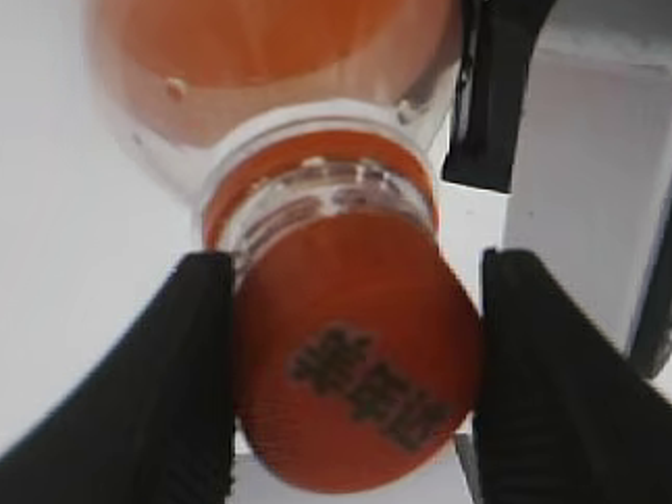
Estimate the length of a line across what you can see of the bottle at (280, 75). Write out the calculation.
Physical size ≈ 5.4 cm
Edges: (100, 86), (455, 65)
Size in pixels = √((455 − 100)² + (86 − 65)²) = 356 px
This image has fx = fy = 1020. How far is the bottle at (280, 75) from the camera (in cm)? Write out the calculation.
Distance from the camera = focal length × physical size / size in pixels = 1020 × 5.4 / 356 = 15.5 cm
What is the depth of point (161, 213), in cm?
42.7
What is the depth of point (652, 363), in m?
0.158
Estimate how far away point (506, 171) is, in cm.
23.3
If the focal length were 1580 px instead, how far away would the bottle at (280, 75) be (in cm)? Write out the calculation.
Distance from the camera = focal length × physical size / size in pixels = 1580 × 5.4 / 356 = 24.0 cm
